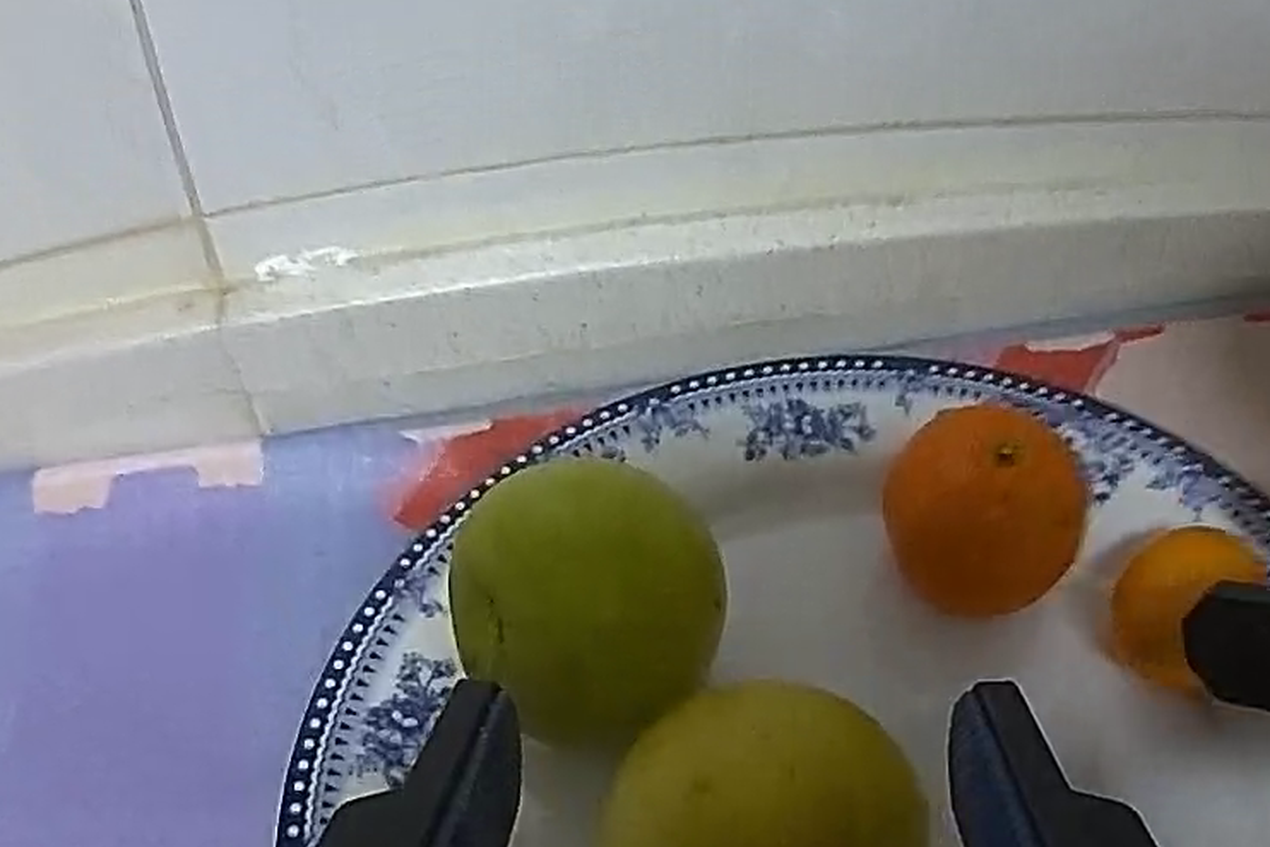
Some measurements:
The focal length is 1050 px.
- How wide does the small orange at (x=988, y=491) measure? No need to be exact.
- 4 cm
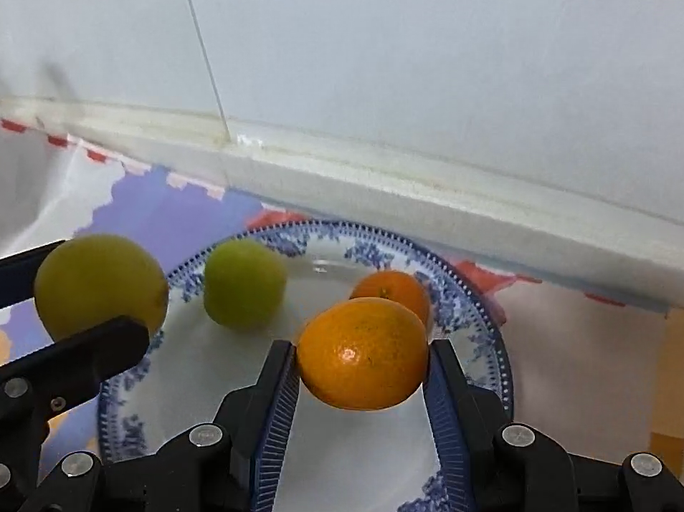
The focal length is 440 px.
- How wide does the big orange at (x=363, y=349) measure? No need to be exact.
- 3 cm
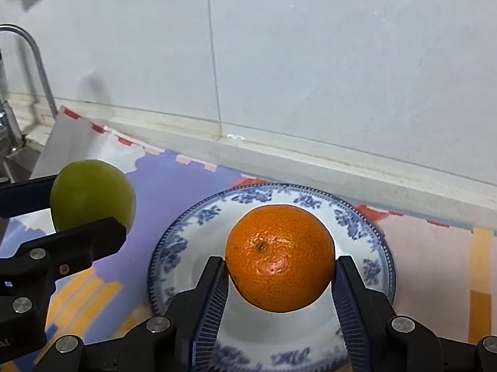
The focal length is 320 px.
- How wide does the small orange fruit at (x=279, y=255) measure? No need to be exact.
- 4 cm
